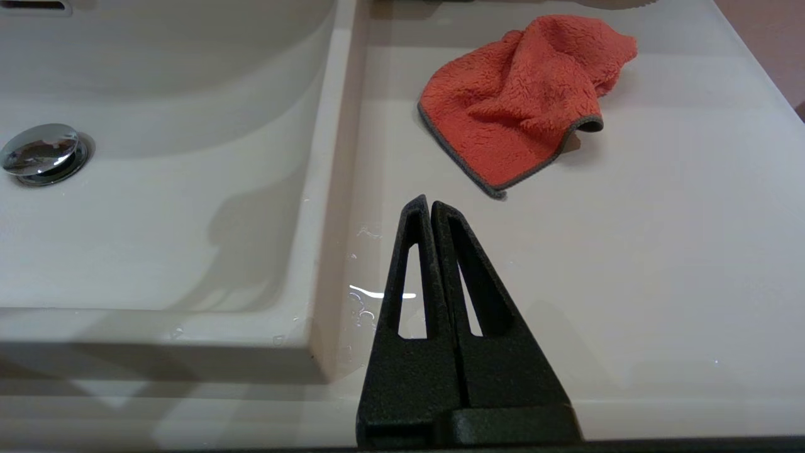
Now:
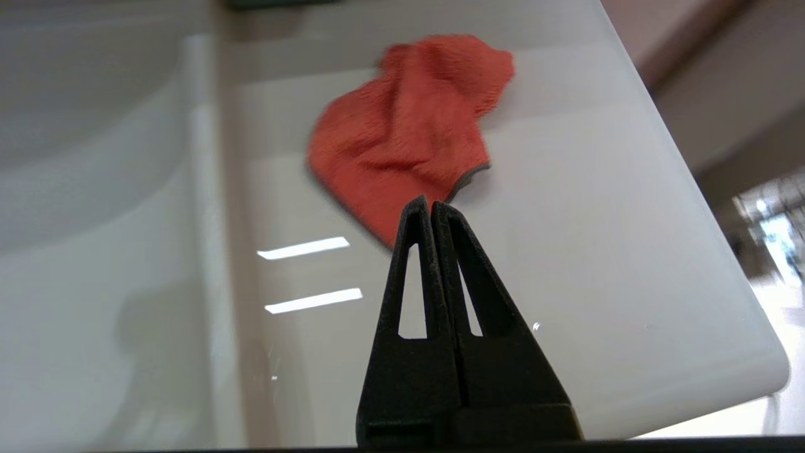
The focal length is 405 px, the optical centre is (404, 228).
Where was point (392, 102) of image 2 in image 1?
[510, 60]
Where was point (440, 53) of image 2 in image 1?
[562, 28]
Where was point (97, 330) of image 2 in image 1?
[199, 218]
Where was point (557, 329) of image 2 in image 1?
[664, 303]
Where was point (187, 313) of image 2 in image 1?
[280, 213]
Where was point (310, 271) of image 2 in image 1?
[402, 195]
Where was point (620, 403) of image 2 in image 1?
[745, 403]
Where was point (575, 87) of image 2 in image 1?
[700, 88]
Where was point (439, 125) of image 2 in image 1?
[553, 84]
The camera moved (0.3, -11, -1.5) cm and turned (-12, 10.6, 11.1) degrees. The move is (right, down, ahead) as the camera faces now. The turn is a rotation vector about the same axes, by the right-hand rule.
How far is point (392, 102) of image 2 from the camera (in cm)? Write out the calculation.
Same point in image 1: (510, 60)
Lens distortion: small
With the camera's turn undone = (510, 60) rotated by (12, -10.6, -11.1) degrees = (395, -57)
Shift in y = -57 − 102 = -159 px
Pixels from centre = -57 − 228 = -285 px
Depth = (focal length × move down − pixels from centre × move ahead) / shift = (405 × (-11) − (-285) × (-1.5)) / (-159) = (-4455 − 427.5) / (-159) = -4882.5 / (-159) = 30.7 cm
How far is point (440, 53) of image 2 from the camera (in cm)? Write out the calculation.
Same point in image 1: (562, 28)
Lens distortion: small
With the camera's turn undone = (562, 28) rotated by (12, -10.6, -11.1) degrees = (444, -101)
Shift in y = -101 − 53 = -154 px
Pixels from centre = -101 − 228 = -329 px
Depth = (focal length × move down − pixels from centre × move ahead) / shift = (405 × (-11) − (-329) × (-1.5)) / (-154) = (-4455 − 493.5) / (-154) = -4948.5 / (-154) = 32.1 cm
